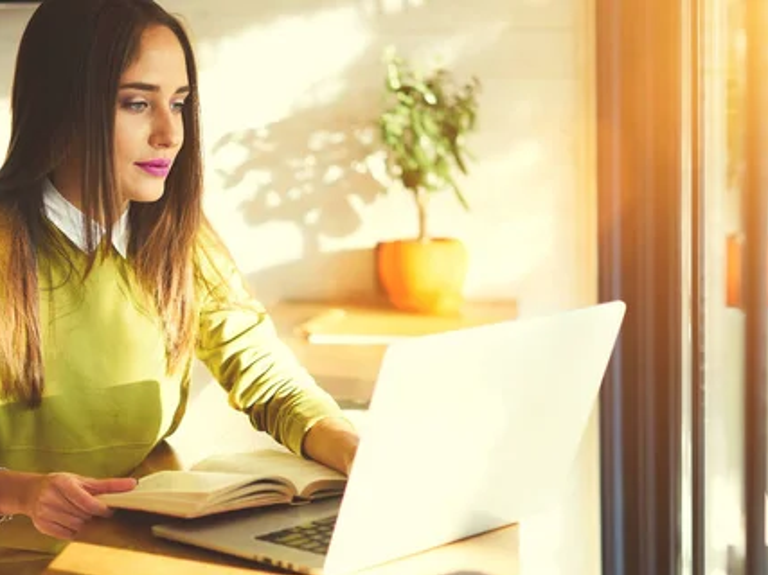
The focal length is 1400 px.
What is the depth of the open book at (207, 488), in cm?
140.3
